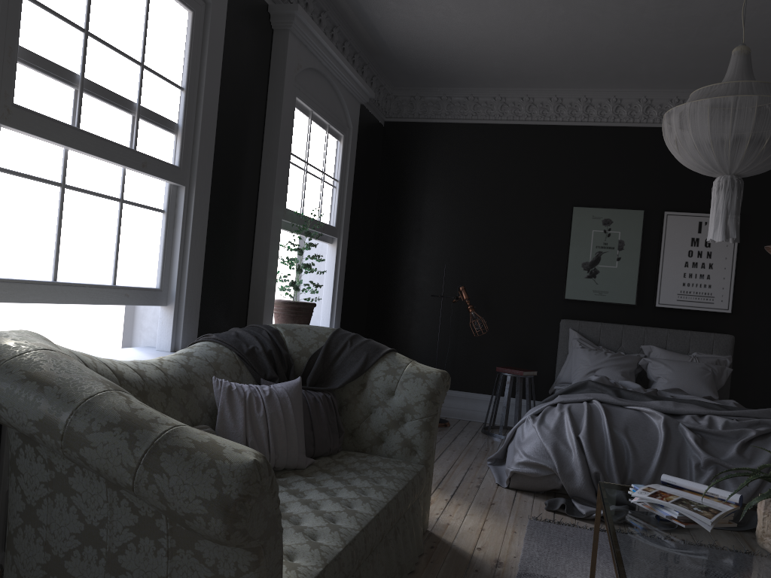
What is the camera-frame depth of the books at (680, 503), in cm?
272.6
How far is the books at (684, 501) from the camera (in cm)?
274.2
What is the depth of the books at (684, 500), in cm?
267.0
